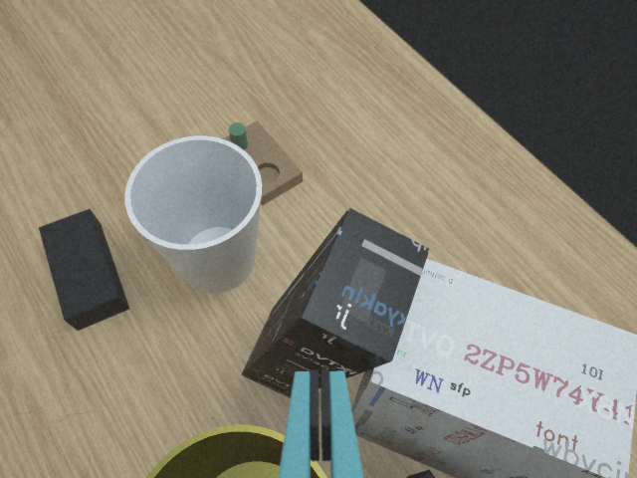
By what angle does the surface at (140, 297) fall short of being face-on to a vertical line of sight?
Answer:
0 deg
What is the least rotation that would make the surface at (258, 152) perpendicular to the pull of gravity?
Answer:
0 deg
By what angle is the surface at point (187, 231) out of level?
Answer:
82 deg
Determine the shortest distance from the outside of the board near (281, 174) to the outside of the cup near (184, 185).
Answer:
1 in
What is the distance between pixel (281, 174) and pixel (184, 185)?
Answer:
3 in
